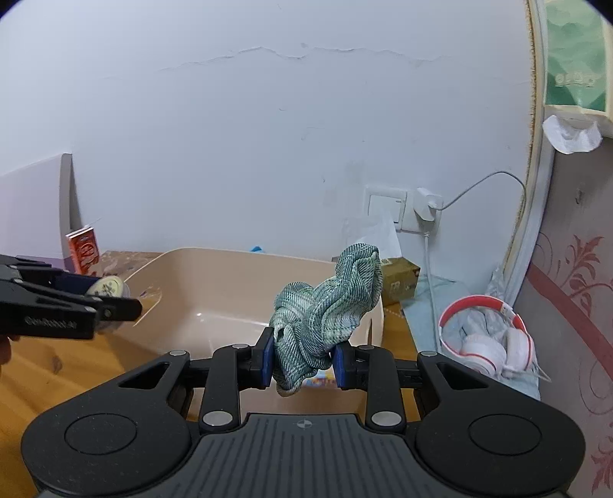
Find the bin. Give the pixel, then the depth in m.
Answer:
[215,291], 0.425 m

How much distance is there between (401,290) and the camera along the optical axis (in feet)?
1.599

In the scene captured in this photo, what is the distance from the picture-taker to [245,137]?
0.535 metres

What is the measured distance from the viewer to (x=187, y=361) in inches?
3.35

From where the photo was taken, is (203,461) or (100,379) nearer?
(203,461)

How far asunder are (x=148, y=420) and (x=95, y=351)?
1.385 ft

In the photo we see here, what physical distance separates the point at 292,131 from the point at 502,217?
519 millimetres

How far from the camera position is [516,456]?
0.036 m

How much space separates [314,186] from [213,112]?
0.886ft

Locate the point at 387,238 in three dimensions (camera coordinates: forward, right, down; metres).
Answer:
(0.520, 0.153, -0.057)

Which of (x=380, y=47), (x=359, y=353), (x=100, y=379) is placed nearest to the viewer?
(x=359, y=353)

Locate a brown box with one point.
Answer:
(400, 285)

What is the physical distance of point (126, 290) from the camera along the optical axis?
0.202 meters

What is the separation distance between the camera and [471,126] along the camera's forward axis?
1.560 ft

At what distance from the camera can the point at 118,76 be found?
0.459 meters

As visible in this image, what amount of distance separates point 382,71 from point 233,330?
0.547m

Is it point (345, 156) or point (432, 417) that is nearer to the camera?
point (432, 417)

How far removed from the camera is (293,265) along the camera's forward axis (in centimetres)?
38.0

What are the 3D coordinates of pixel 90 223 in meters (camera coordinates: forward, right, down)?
(0.650, -0.630, -0.131)

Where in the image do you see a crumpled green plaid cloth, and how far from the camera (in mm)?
(330, 307), 116 mm
